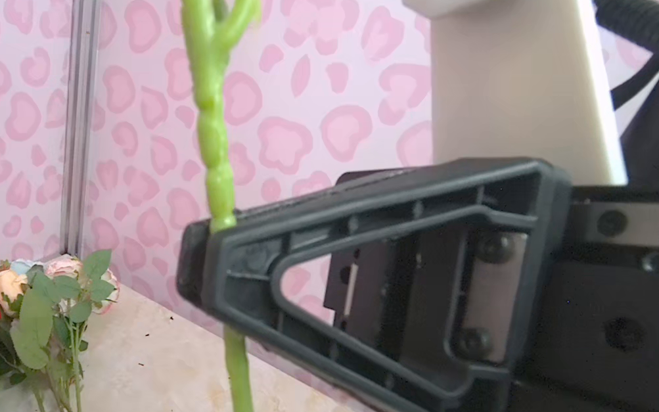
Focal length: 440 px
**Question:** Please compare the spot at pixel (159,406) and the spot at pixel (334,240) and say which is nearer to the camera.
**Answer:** spot at pixel (334,240)

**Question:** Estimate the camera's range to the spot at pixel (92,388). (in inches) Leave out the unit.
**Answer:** 19.9

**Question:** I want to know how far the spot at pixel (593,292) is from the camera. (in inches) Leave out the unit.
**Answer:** 4.6

